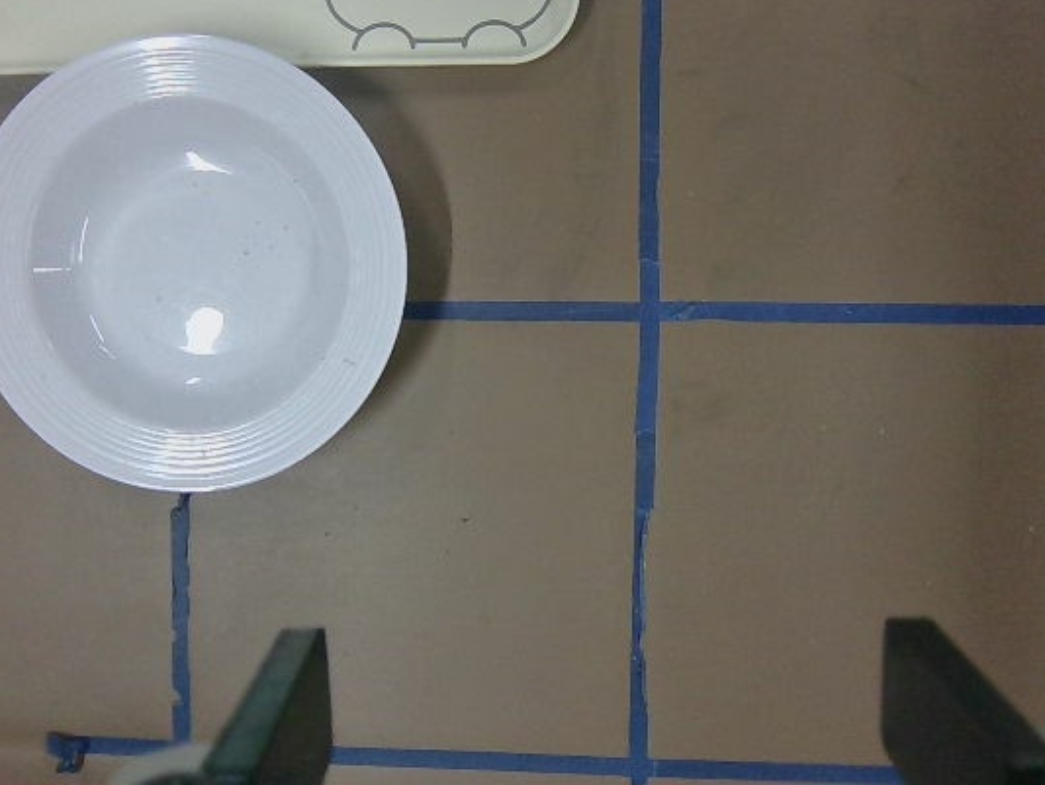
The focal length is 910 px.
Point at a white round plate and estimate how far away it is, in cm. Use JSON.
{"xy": [182, 247], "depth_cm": 46.7}
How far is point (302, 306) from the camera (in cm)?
46.3
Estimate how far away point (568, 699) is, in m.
0.475
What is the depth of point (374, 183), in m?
0.435
